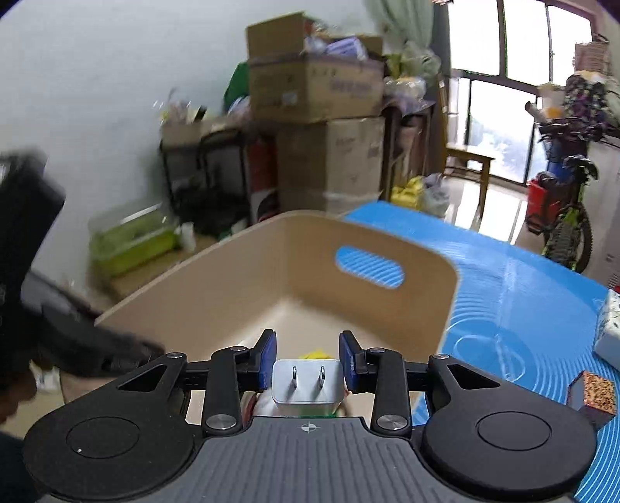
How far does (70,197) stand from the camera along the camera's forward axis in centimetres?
77.5

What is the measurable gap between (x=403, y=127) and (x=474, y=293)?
1.293 m

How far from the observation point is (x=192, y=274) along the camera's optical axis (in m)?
0.241

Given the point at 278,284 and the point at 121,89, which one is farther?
the point at 121,89

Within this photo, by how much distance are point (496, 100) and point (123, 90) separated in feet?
9.926

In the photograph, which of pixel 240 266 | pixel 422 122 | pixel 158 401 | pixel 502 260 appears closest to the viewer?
pixel 158 401

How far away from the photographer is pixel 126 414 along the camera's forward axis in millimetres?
53

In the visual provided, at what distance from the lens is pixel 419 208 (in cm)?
156.4

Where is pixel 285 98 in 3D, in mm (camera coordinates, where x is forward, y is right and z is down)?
(774, -73, -539)

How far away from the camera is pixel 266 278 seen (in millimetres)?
322

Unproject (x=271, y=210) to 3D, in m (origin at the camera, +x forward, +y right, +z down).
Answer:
(1.167, -0.154, -0.259)

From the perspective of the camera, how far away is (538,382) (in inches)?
9.45

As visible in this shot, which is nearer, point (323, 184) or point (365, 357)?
point (365, 357)

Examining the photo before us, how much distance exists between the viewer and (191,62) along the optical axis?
93.9 centimetres

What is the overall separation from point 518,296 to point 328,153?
0.720 m

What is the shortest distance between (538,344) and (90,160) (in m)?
1.328

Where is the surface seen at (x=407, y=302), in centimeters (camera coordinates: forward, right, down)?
(28.2, 10.0, 3.0)

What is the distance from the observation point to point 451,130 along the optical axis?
2.072 metres

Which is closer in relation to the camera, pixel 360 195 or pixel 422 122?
pixel 360 195

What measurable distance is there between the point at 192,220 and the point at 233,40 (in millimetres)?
932

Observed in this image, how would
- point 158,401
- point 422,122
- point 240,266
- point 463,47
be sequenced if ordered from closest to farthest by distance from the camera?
point 158,401
point 240,266
point 422,122
point 463,47

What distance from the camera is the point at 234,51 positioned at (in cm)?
106.6

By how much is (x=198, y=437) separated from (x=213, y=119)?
990 mm
